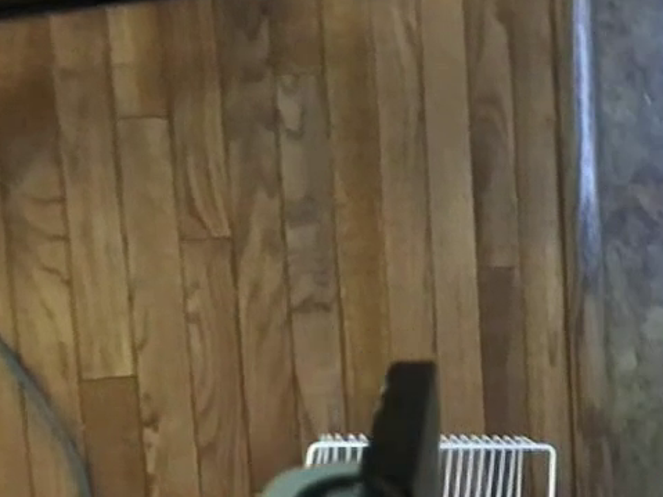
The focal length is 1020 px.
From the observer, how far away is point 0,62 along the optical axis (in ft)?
3.817

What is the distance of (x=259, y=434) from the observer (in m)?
1.208

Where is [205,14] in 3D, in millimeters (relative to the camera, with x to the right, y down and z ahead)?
(-133, -257, 1177)

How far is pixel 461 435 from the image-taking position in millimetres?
1224

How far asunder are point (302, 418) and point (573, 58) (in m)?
0.540

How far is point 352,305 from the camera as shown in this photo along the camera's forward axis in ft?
3.976

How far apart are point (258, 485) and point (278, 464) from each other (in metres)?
0.033

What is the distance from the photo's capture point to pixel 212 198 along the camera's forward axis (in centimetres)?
119.1

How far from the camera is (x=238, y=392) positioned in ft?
3.951

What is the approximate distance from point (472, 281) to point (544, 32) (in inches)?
12.36

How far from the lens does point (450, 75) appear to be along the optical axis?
1204 mm

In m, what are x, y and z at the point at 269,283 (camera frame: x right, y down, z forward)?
(-0.068, 0.040, 1.202)

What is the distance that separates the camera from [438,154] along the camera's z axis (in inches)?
47.64

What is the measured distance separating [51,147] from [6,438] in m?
0.320

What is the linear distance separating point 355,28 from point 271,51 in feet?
0.321

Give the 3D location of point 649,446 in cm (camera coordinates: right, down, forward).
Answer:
(39.7, 24.9, 122.1)

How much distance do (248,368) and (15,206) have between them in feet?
0.988

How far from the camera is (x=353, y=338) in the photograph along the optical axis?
47.77 inches
